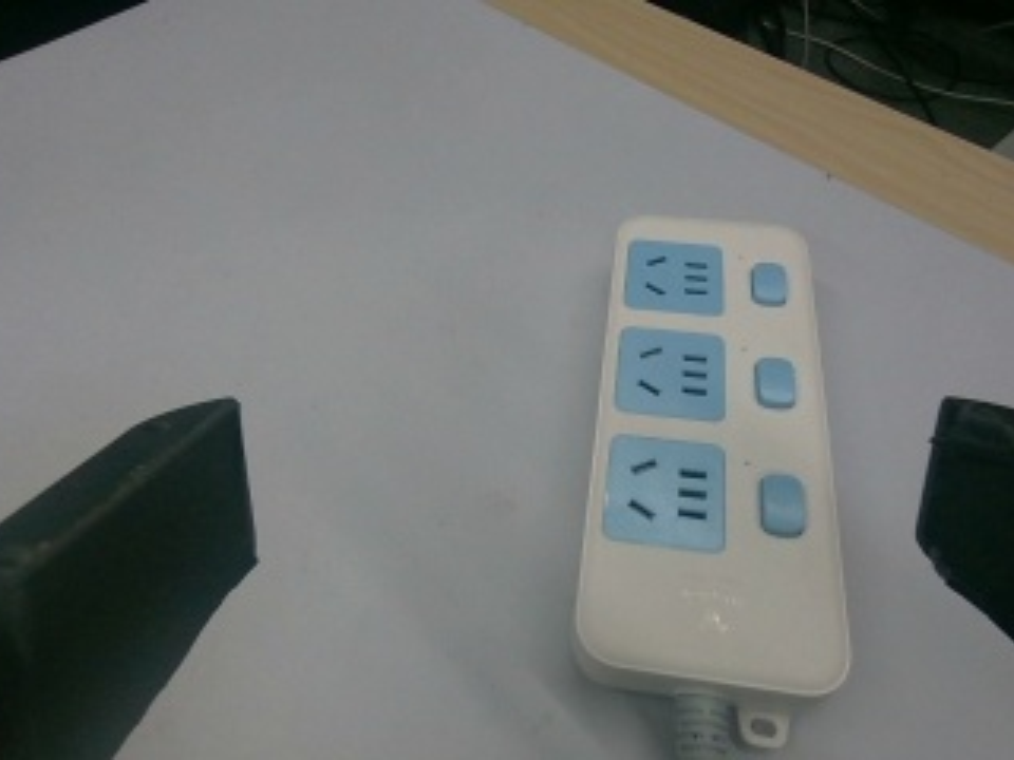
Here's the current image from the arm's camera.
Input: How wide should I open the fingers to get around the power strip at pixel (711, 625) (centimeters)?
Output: Maybe 6.9 centimeters.
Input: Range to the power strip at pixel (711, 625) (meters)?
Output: Depth: 0.177 meters.
